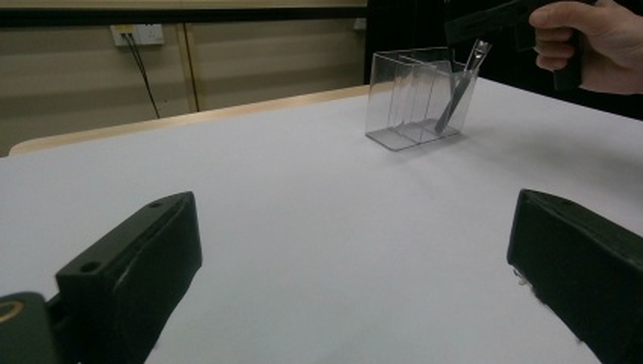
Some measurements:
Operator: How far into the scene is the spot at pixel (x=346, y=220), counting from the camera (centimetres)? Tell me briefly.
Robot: The distance from the camera to the spot at pixel (x=346, y=220) is 27.6 centimetres.
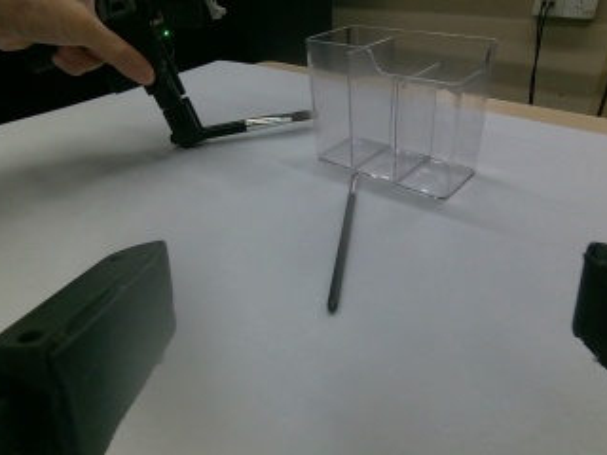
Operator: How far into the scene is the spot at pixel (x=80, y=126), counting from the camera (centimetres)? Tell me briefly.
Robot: The distance from the camera to the spot at pixel (x=80, y=126) is 48.9 centimetres.
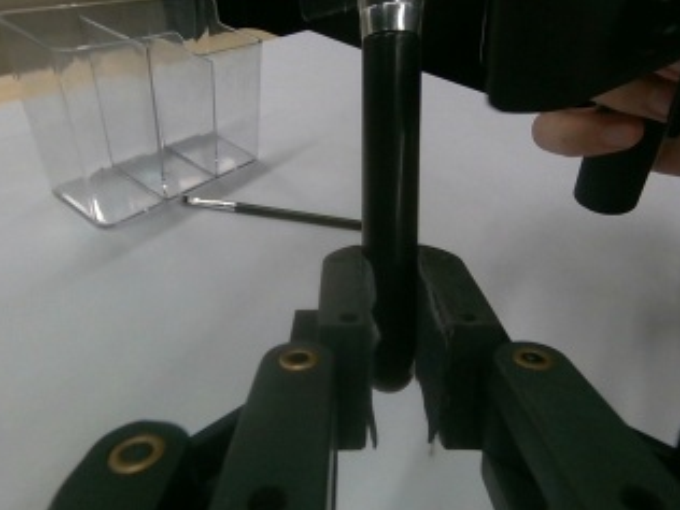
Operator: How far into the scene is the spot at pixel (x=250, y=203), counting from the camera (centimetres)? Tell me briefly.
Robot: The distance from the camera to the spot at pixel (x=250, y=203) is 30.5 centimetres.
